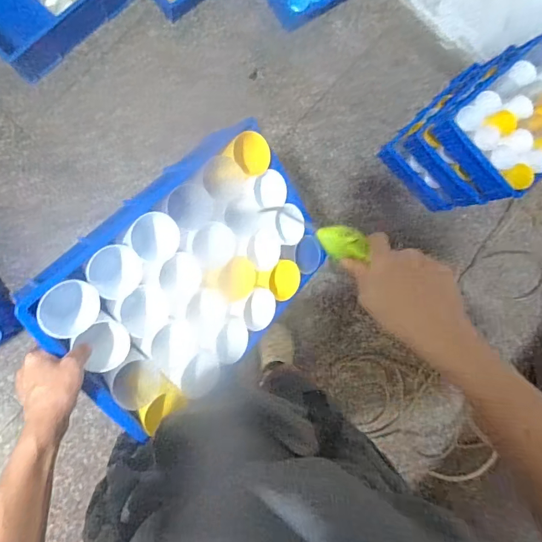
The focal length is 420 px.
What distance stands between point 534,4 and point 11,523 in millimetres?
1534

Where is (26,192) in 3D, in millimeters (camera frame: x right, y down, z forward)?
(-746, -243, 1167)

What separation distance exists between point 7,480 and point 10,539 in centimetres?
4.3

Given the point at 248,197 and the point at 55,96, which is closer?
the point at 248,197

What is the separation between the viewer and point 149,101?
4.114ft

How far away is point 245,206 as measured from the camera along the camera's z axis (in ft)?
1.92

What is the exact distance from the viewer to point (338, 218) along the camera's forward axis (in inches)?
52.97

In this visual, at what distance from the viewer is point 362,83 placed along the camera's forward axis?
1374 millimetres

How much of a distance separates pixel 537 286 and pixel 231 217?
4.130 feet

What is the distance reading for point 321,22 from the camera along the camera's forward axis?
1.36 m

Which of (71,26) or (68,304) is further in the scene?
(71,26)

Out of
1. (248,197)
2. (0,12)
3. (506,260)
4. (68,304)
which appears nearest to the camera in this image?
(68,304)

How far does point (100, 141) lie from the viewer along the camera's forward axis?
1215 mm

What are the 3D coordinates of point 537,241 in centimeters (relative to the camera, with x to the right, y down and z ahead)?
(82.7, -10.8, 144.9)

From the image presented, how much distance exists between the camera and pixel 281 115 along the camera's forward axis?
51.56 inches

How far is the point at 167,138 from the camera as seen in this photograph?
125.6 cm

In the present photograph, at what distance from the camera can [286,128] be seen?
131.0 cm

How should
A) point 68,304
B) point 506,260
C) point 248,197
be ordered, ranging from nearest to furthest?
point 68,304, point 248,197, point 506,260

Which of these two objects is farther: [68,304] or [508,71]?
[508,71]

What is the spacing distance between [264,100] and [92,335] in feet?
3.35

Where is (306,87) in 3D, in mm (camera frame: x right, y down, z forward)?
(107, -604, 1339)

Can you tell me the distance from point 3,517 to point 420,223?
127.8 centimetres

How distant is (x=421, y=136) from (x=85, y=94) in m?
1.02
